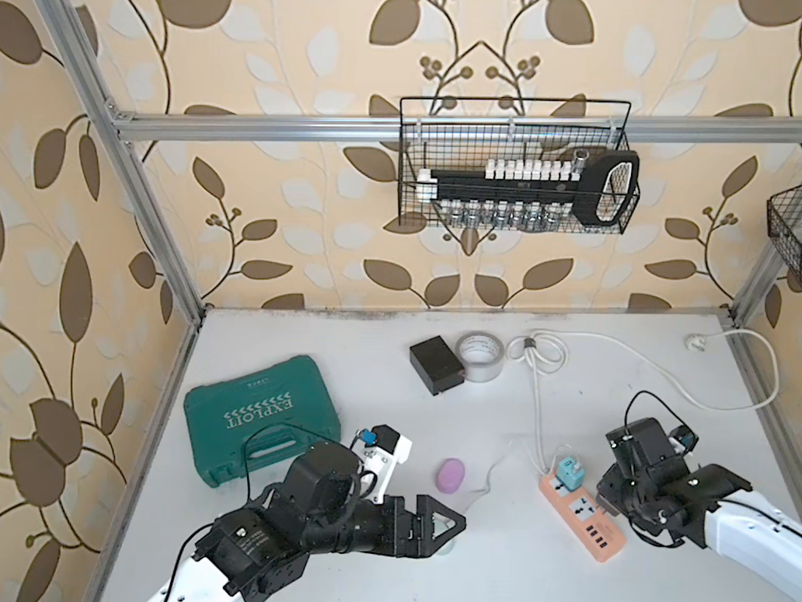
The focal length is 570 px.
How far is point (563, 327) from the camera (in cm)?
121.1
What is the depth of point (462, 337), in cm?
113.0
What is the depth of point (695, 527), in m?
0.589
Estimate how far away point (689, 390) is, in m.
1.082
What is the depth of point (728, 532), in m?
0.560
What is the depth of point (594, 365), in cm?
113.0
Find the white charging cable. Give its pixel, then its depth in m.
(517, 454), 0.998 m
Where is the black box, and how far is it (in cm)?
(441, 369), 107.9 cm
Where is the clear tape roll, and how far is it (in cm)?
(482, 354), 114.8 cm
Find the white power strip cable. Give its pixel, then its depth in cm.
(694, 343), 114.5 cm
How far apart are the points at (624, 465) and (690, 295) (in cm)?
69.0
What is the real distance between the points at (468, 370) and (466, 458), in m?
0.187
